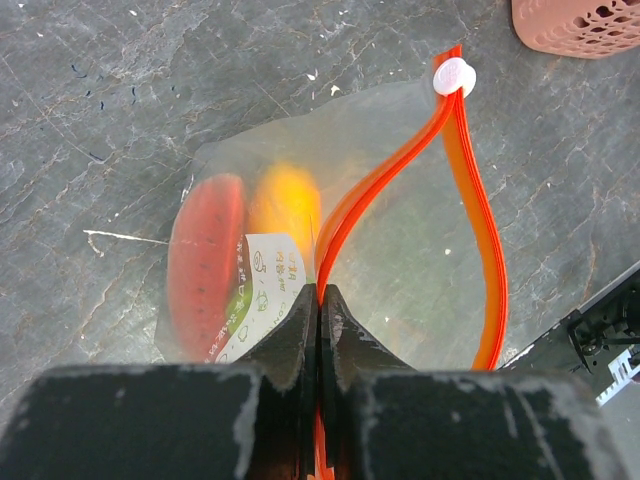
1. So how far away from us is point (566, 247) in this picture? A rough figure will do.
46 centimetres.
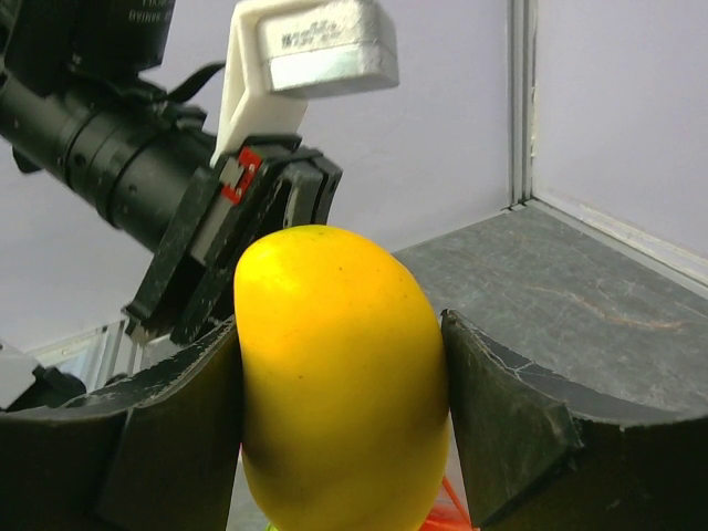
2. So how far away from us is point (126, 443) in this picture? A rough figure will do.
6 centimetres.
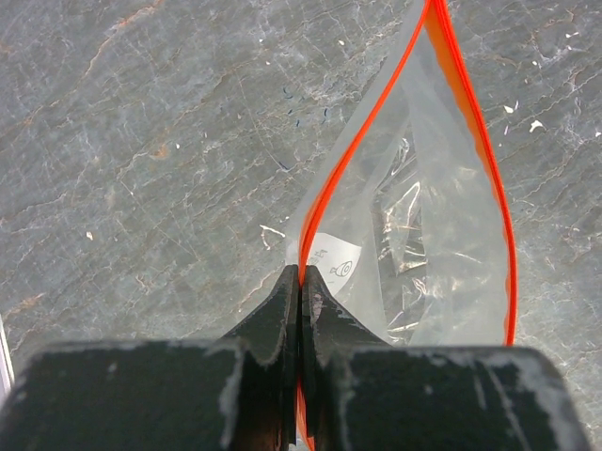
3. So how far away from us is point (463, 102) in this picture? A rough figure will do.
33 centimetres.
